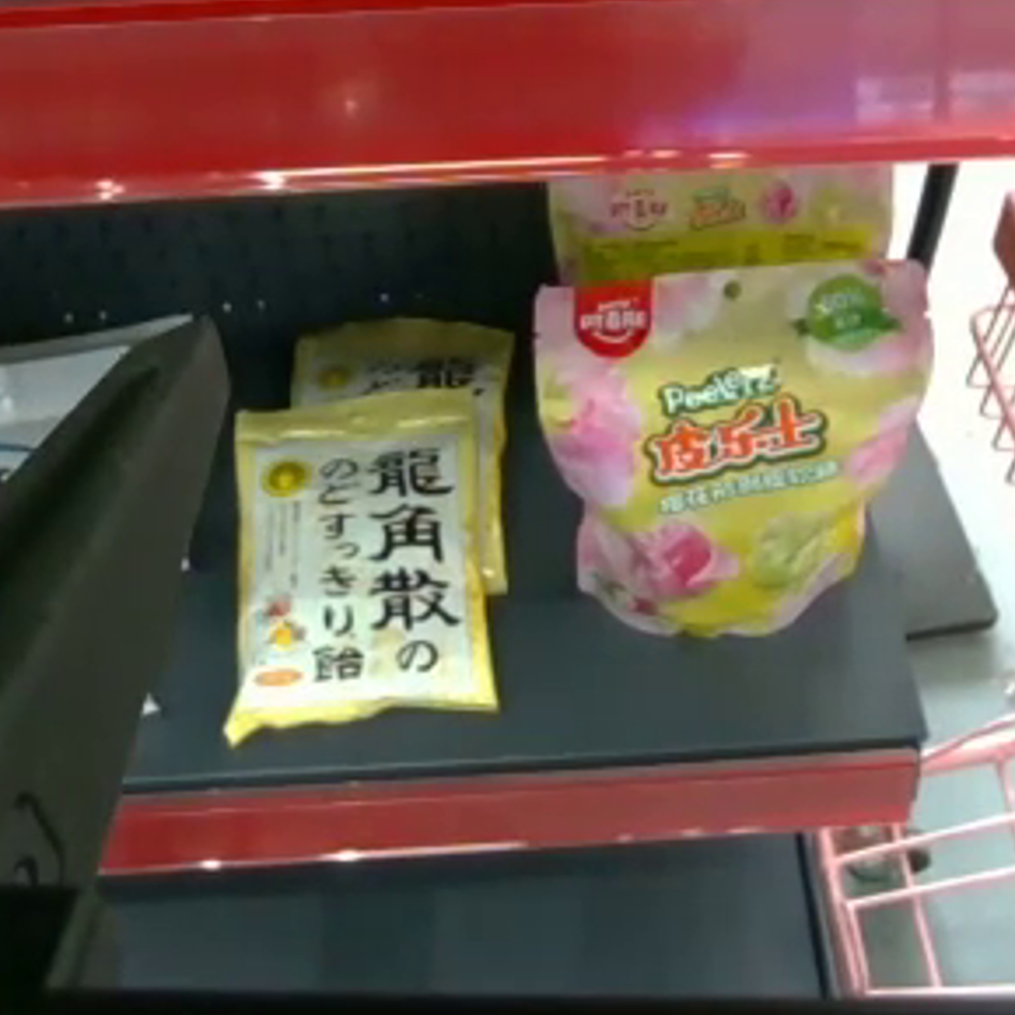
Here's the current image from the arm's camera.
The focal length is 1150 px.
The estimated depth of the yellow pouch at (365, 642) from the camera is 565 millimeters.
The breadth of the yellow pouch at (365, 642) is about 120 millimeters.
